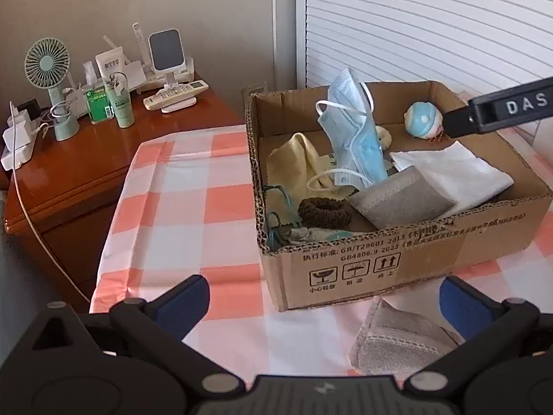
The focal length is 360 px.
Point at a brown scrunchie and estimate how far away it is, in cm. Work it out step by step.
Location: (324, 212)
Endpoints: (298, 209), (351, 216)
Apparent size = √((351 − 298)² + (216 − 209)²) = 53 px
Actual size ≈ 4.7 cm
Distance from the camera = focal length × actual size ÷ apparent size = 360 × 4.7 ÷ 53 = 31.9 cm
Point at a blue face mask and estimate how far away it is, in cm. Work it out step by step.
Location: (345, 118)
Endpoints: (338, 75), (360, 188)
Apparent size = √((360 − 338)² + (188 − 75)²) = 115 px
Actual size ≈ 11.5 cm
Distance from the camera = focal length × actual size ÷ apparent size = 360 × 11.5 ÷ 115 = 36.0 cm
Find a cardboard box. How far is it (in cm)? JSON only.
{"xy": [358, 266], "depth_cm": 25.1}
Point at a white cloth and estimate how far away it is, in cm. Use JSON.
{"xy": [459, 174], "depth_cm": 35.8}
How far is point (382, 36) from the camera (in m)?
0.72
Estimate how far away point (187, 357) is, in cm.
6.7
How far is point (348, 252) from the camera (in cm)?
23.7
